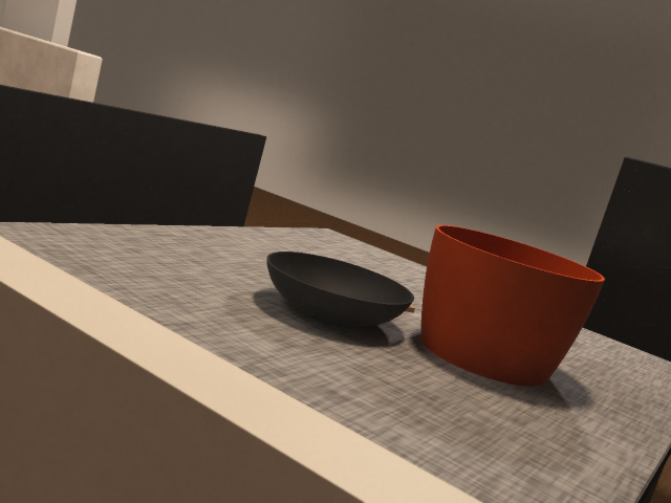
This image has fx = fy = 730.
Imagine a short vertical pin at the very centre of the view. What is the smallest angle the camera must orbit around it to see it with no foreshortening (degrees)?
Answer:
11 degrees.
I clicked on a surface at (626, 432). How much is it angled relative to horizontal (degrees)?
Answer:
0 degrees.
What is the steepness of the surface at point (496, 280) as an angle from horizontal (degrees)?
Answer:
85 degrees.
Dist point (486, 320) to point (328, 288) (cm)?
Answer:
23.6 cm.
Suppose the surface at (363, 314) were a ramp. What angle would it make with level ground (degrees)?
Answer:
55 degrees.
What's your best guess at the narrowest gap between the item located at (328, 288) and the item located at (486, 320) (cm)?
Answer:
1.1 cm.
